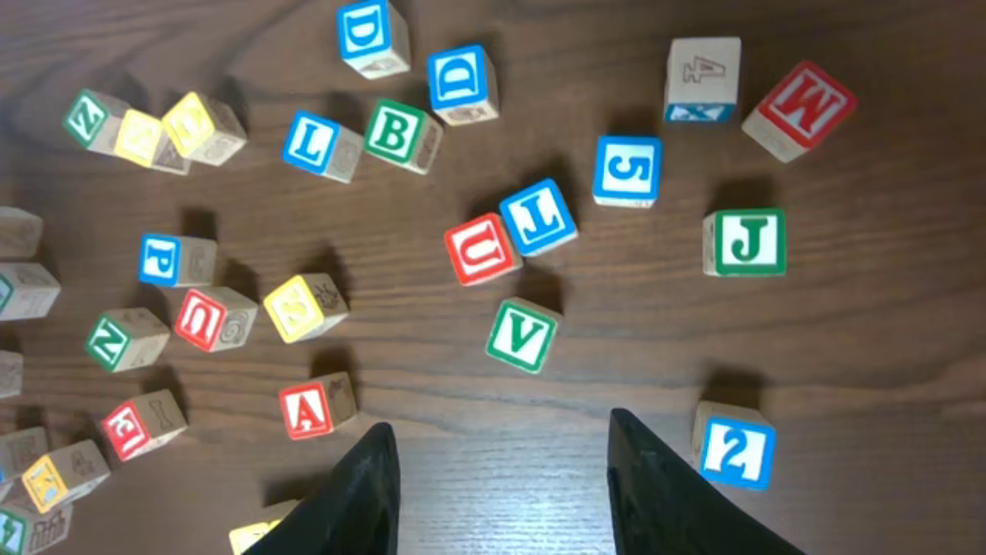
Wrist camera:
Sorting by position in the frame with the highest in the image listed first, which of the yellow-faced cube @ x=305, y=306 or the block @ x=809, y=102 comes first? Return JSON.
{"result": "the block"}
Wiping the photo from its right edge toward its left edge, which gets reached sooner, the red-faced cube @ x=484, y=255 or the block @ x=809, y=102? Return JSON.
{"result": "the block"}
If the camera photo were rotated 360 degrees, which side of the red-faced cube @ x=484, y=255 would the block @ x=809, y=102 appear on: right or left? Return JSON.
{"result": "right"}
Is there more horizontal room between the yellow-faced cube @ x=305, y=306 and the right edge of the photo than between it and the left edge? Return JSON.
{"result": "yes"}
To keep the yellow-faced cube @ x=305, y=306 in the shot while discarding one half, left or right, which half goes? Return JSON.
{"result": "right"}
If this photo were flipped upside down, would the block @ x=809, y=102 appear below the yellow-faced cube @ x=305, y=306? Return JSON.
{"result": "yes"}
